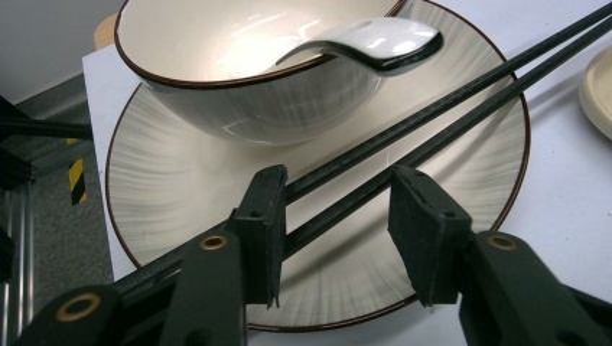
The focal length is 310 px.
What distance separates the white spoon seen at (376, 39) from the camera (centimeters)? 6.9
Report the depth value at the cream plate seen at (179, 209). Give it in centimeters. 14.6
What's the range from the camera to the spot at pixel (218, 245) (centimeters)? 6.6
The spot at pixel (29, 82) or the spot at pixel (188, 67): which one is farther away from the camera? spot at pixel (29, 82)
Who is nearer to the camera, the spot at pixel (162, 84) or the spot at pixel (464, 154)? spot at pixel (162, 84)
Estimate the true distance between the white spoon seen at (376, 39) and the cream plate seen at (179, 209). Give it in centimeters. 11.7
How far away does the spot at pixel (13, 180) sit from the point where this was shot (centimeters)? 106.3
